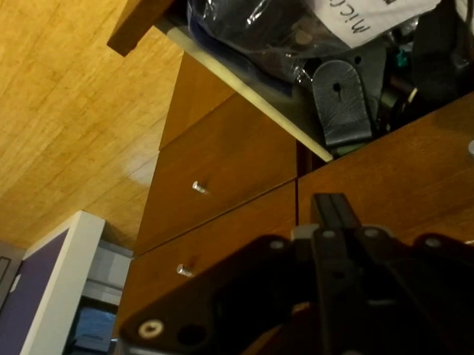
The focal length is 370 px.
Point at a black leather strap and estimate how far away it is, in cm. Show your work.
Pixel: (343, 101)
Edge pixels: (316, 109), (364, 95)
Apparent size = √((364 - 316)² + (109 - 95)²) = 50 px
True size ≈ 4.9 cm
Distance = focal length × true size / apparent size = 370 × 4.9 / 50 = 36.3 cm
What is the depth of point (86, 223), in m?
2.453
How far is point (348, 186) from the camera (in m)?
0.342
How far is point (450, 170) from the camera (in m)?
0.278
